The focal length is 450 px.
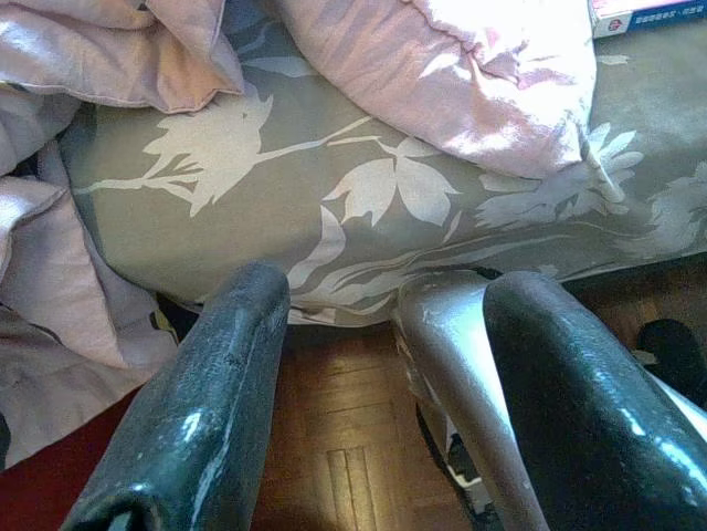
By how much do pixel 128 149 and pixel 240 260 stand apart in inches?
3.49

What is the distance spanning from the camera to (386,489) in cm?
59.3

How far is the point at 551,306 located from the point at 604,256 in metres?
0.33

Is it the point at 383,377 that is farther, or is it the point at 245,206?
the point at 383,377

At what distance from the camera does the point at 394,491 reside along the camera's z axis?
59.0 centimetres

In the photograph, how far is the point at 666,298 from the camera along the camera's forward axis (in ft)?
1.99

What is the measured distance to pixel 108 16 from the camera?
0.20 meters

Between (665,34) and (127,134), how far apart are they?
299mm

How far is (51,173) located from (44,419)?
0.567 ft

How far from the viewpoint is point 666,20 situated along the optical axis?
23.2 cm

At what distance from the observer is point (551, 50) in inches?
8.63

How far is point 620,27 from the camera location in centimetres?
23.4

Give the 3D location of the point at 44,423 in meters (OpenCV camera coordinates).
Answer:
(-0.213, 0.110, 0.304)

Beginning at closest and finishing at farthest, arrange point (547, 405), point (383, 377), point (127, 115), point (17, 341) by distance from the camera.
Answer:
point (547, 405) < point (127, 115) < point (17, 341) < point (383, 377)

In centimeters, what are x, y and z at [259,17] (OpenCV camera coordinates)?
(-5.5, -14.5, 26.0)

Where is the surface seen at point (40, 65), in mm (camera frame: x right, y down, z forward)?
(-150, -95, 212)

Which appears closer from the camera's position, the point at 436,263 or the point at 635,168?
the point at 635,168

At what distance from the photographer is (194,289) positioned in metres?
0.31

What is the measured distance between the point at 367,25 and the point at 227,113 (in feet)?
0.29

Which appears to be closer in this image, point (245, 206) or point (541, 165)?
point (541, 165)

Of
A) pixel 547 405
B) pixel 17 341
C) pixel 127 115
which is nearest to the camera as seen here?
pixel 547 405

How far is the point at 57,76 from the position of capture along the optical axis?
216 millimetres

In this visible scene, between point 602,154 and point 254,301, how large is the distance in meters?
0.24
